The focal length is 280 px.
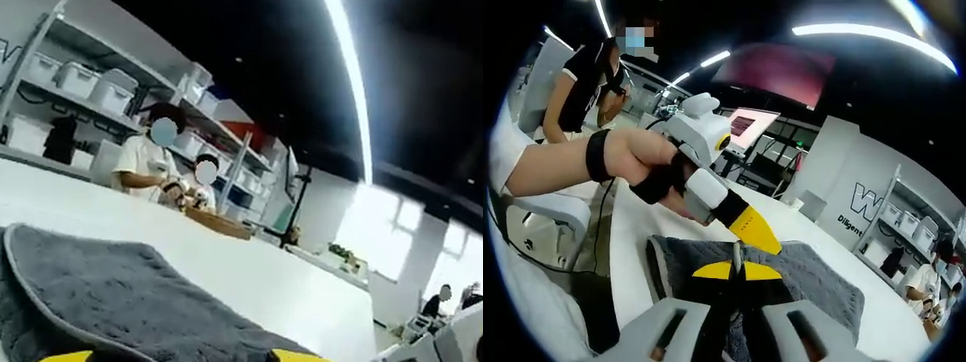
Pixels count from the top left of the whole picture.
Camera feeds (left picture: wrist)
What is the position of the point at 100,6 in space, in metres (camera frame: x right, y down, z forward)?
(-1.325, -1.979, 2.280)

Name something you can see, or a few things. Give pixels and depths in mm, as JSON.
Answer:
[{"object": "grey towel", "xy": [134, 298], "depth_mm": 214}]

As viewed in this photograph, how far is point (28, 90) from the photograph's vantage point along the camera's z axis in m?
1.866

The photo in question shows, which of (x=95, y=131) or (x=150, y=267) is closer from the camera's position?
(x=150, y=267)

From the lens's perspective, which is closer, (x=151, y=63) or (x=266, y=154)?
(x=151, y=63)

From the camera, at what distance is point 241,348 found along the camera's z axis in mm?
187

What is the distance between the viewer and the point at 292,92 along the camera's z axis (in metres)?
3.813

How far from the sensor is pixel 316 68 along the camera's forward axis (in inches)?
122.44

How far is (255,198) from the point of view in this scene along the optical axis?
194.79 inches

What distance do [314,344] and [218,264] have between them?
0.298 m

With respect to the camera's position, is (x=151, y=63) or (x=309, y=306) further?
(x=151, y=63)

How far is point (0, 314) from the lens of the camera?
108 mm

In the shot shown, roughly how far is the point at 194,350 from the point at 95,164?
1827 mm

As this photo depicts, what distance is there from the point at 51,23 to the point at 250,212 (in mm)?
4246

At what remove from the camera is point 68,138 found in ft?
6.850

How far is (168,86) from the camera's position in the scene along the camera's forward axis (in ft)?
8.550

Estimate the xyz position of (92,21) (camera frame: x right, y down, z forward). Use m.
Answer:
(-1.389, -1.777, 2.257)

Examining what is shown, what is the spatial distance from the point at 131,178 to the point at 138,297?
1.368 meters
